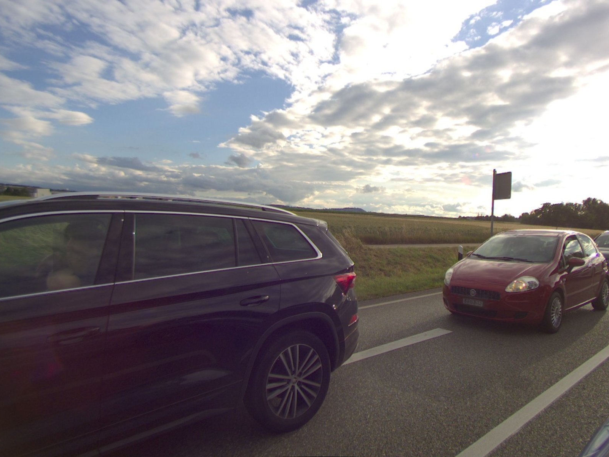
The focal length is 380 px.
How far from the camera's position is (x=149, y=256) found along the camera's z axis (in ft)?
7.43

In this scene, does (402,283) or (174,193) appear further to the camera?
(402,283)

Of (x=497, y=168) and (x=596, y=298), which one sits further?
(x=497, y=168)

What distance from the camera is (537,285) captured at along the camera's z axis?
510 centimetres

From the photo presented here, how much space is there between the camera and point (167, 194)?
2593mm

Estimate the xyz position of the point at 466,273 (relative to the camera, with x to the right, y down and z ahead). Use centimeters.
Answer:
(252, 68, 579)

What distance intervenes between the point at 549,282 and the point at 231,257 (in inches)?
185

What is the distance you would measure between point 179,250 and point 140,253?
241mm

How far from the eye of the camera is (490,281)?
212 inches

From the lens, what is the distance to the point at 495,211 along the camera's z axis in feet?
48.0

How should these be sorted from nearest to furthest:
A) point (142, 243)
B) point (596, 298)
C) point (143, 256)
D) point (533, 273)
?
point (143, 256) < point (142, 243) < point (533, 273) < point (596, 298)

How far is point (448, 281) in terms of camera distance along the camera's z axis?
604 cm

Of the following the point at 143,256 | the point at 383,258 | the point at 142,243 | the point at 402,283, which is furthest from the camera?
the point at 383,258

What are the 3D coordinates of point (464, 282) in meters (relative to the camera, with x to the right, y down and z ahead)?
(2.44, 0.78, 5.66)

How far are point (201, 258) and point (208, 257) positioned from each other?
5 centimetres

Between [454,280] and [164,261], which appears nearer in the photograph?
[164,261]

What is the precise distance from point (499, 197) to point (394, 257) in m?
4.83

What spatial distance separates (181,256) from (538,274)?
493 centimetres

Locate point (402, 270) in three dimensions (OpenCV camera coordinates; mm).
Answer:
(3567, 1472, 13657)

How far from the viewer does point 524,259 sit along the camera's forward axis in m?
5.72

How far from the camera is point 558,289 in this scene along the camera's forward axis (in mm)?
5367

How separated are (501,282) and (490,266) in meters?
0.48

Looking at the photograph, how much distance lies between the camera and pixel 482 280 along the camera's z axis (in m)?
5.43
